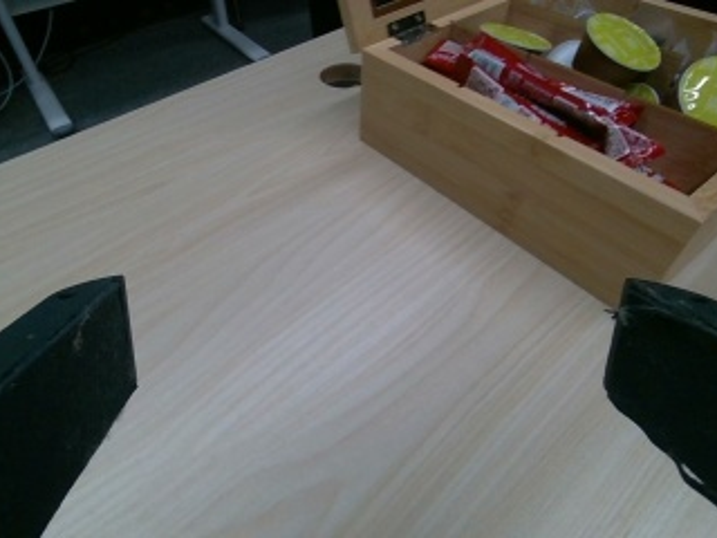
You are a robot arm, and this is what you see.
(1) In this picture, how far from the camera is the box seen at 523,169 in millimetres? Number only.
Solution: 289
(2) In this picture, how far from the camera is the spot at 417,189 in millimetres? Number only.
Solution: 356
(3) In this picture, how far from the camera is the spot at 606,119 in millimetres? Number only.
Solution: 267
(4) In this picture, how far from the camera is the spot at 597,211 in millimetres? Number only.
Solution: 266
